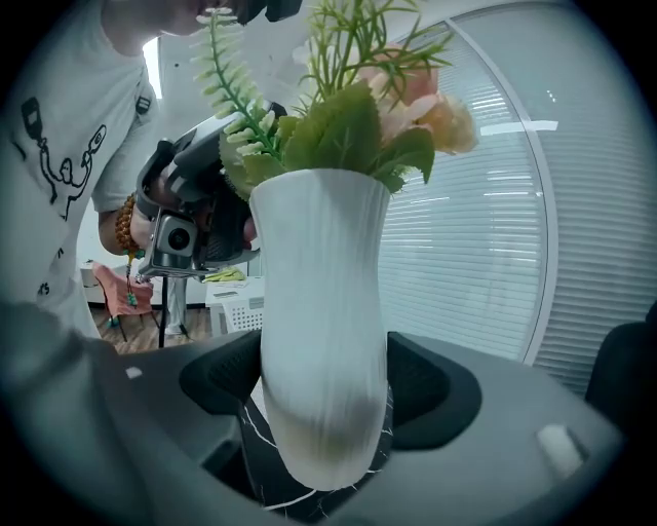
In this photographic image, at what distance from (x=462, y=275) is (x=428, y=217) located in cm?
22.3

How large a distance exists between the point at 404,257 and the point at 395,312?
0.740 feet

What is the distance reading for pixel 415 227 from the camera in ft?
1.681

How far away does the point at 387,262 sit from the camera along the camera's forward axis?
0.609 meters

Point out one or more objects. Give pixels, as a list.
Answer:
- white ribbed vase [323, 330]

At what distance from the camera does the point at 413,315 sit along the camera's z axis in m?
0.522

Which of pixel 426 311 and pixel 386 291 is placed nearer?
pixel 426 311

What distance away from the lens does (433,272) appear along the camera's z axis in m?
0.465

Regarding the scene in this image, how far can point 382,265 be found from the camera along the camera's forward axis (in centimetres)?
62.8

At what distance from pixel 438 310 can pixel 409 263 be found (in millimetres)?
197

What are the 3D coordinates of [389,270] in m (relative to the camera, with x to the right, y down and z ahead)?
(0.249, 0.040, 0.601)

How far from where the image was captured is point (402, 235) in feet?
1.810

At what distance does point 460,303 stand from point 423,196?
14.95 inches

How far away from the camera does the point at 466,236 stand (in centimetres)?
37.6

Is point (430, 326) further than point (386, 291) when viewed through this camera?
No

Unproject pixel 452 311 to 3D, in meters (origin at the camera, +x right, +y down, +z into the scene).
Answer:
(0.402, 0.165, 0.411)

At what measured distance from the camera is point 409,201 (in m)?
0.523
